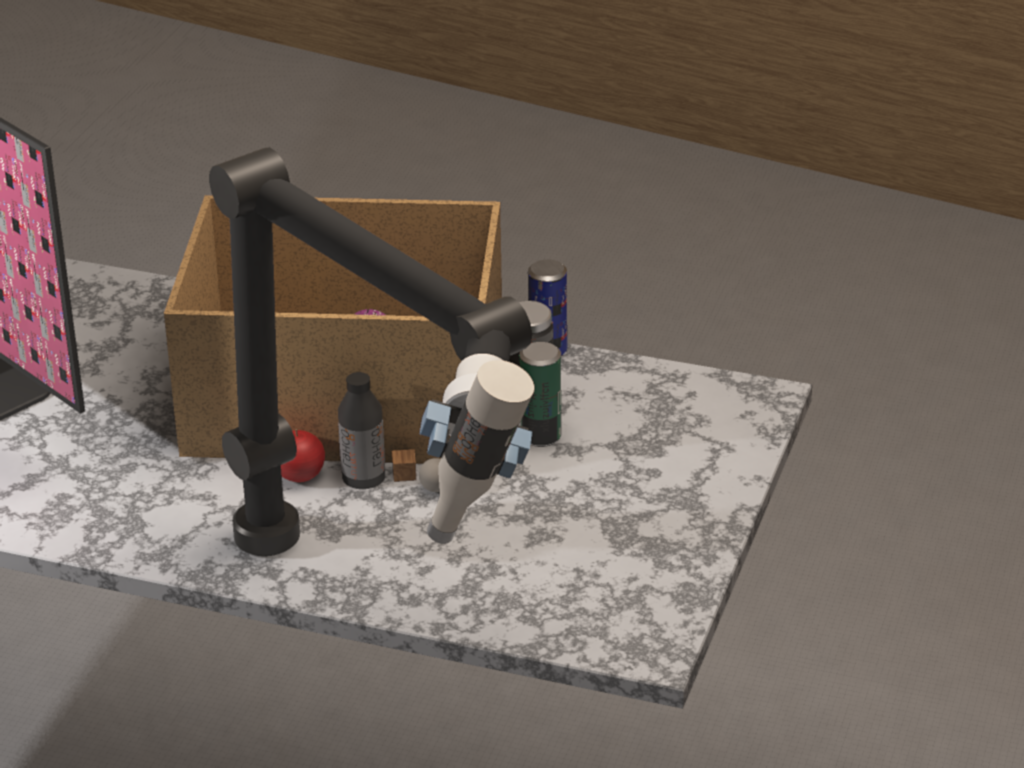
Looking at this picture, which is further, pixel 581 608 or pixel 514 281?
pixel 514 281

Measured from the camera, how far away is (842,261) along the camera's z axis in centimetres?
546.4

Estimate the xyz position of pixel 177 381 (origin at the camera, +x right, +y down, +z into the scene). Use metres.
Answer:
(-0.426, -0.003, 3.194)

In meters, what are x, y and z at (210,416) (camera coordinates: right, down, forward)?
(-0.387, 0.042, 3.221)

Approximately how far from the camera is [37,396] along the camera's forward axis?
3.364m

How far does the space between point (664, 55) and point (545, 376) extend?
2.764 metres

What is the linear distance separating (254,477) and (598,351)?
2.043 feet

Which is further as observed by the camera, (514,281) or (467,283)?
(514,281)

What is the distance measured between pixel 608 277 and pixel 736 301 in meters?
0.288

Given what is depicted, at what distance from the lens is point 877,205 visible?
5.665 metres

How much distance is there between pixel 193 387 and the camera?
3.198 metres

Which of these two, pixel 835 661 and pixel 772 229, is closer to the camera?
pixel 835 661

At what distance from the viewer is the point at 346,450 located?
3.170 m

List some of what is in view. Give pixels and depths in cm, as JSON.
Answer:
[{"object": "bottle", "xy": [479, 442], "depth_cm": 255.9}]

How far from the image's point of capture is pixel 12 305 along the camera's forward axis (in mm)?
3177

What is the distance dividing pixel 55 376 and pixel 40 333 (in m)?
0.059

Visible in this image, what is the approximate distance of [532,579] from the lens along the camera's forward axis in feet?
9.964

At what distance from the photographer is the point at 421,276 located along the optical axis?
276.3cm
